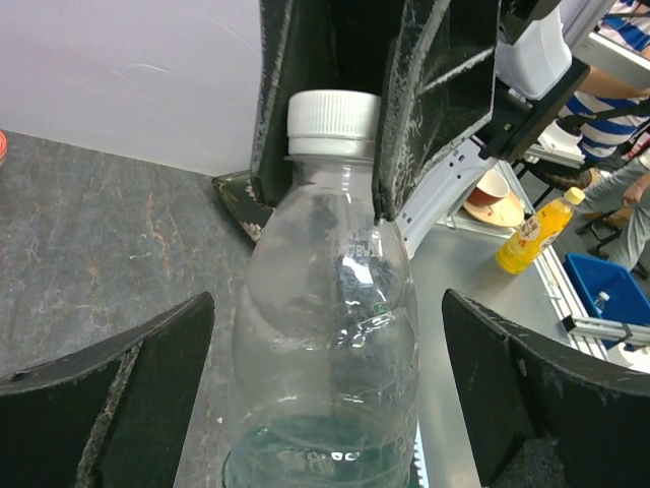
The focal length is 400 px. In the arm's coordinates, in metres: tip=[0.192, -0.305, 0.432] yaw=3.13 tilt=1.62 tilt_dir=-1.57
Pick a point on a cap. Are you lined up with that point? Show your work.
Cap: pixel (330, 122)
Going straight down, the gripper lands at: (326, 295)
Error right in the image ≈ -0.016 m
Error up in the image ≈ 0.009 m
Image right, in the arm's axes = (cos(yaw), sin(yaw)) = (cos(3.13), sin(3.13)) = (-1.000, 0.012)
Image up, in the arm's axes = (-sin(yaw), cos(yaw)) = (-0.012, -1.000)
Move = error right * image right + error up * image up = -0.016 * (-1.000, 0.012) + 0.009 * (-0.012, -1.000) = (0.016, -0.009) m
Goal = tip + move = (0.192, -0.305) + (0.016, -0.009) = (0.208, -0.314) m
Distance to move = sqrt(0.016^2 + (-0.009)^2) = 0.018 m
Lined up (within 0.02 m)? 0.018 < 0.02, so yes
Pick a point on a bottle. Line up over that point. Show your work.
Bottle: pixel (323, 383)
Going straight down, the gripper lands at: (326, 295)
Error right in the image ≈ -0.005 m
Error up in the image ≈ -0.044 m
Image right, in the arm's axes = (cos(yaw), sin(yaw)) = (cos(3.13), sin(3.13)) = (-1.000, 0.012)
Image up, in the arm's axes = (-sin(yaw), cos(yaw)) = (-0.012, -1.000)
Move = error right * image right + error up * image up = -0.005 * (-1.000, 0.012) + (-0.044) * (-0.012, -1.000) = (0.006, 0.044) m
Goal = tip + move = (0.192, -0.305) + (0.006, 0.044) = (0.198, -0.261) m
Distance to move = sqrt(0.006^2 + 0.044^2) = 0.044 m
Already lined up (within 0.02 m)? 0.044 >= 0.02, so no
